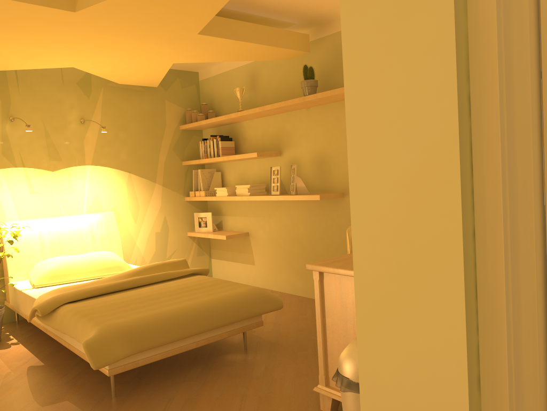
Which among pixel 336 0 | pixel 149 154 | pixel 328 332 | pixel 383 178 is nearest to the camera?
pixel 383 178

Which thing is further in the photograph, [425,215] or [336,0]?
[336,0]

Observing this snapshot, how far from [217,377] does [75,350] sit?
0.85m

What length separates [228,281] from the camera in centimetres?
335

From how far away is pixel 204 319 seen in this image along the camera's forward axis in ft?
9.06

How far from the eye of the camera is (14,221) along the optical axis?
4.18 metres

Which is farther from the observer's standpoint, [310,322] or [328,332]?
[310,322]

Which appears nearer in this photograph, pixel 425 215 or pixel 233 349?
pixel 425 215

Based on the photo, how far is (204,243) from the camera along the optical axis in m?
5.55

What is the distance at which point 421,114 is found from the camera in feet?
3.91

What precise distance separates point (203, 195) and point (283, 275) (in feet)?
4.11

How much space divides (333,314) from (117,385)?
139 centimetres

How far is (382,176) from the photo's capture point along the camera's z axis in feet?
4.25

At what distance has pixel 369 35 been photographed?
1288mm

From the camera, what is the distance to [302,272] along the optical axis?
176 inches

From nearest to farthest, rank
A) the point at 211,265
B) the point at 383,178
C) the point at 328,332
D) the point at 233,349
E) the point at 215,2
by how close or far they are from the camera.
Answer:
1. the point at 383,178
2. the point at 328,332
3. the point at 215,2
4. the point at 233,349
5. the point at 211,265

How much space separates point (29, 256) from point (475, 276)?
156 inches

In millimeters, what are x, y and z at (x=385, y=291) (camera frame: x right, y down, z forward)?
(312, 240, 1321)

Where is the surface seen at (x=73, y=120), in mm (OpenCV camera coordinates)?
(-1924, -819, 4555)

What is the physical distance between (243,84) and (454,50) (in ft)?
12.9

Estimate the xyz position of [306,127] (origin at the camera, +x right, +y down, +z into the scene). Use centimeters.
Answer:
(30, -70, 426)

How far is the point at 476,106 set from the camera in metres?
1.15

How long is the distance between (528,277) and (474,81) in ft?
1.64
